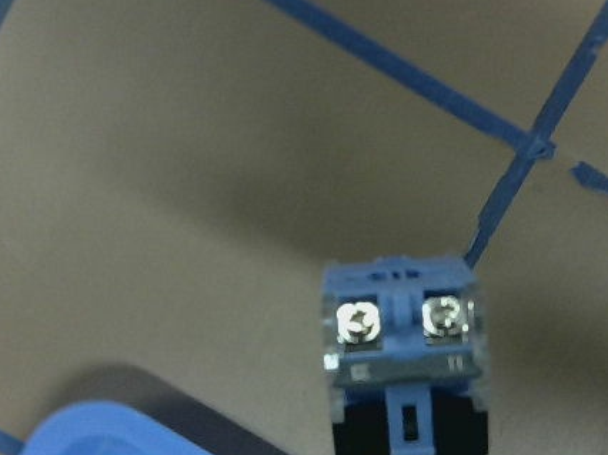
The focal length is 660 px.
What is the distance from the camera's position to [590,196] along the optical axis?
0.312 metres

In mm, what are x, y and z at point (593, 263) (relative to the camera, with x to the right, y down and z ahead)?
(141, 17, 313)

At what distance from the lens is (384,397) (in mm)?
125

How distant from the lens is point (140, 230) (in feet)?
1.094

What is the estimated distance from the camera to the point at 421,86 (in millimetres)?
318

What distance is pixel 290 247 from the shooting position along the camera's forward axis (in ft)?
1.072

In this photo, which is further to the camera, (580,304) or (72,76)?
(72,76)

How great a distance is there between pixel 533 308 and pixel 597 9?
0.482 ft

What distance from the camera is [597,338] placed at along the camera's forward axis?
314mm

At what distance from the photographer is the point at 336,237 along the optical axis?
12.77 inches

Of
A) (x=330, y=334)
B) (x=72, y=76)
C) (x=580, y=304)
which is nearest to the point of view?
(x=330, y=334)

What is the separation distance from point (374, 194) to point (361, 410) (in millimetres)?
204

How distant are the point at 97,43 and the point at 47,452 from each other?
0.642 feet

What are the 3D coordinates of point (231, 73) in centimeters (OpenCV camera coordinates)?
(-3.4, -7.4, 32.7)

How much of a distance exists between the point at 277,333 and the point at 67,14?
0.184 meters

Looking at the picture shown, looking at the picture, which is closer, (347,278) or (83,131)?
(347,278)

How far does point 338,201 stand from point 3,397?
0.196 metres

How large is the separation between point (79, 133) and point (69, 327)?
96 millimetres

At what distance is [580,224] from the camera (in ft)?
1.026

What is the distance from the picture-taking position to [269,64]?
32.5 centimetres

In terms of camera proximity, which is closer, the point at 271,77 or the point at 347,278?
the point at 347,278

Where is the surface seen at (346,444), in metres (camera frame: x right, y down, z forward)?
(0.008, 0.042, 0.126)

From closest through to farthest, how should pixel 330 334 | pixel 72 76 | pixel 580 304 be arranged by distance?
pixel 330 334, pixel 580 304, pixel 72 76
